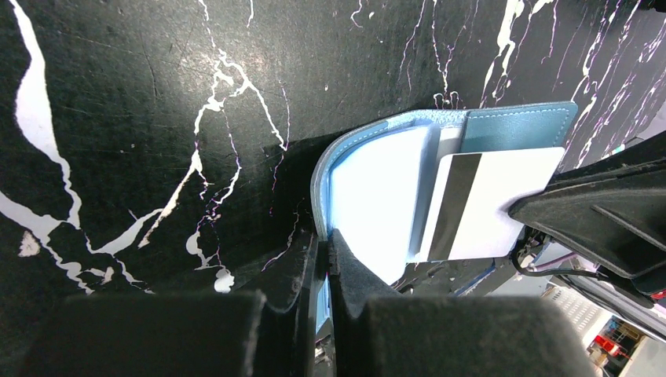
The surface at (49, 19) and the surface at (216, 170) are 0.06 m apart.
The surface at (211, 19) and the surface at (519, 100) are 0.20 m apart.
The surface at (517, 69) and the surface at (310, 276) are 0.18 m apart.
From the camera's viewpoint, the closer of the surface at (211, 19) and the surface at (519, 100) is the surface at (211, 19).
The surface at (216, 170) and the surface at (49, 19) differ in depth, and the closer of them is the surface at (49, 19).
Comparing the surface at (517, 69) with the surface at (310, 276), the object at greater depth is the surface at (517, 69).
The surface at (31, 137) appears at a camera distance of 0.08 m.
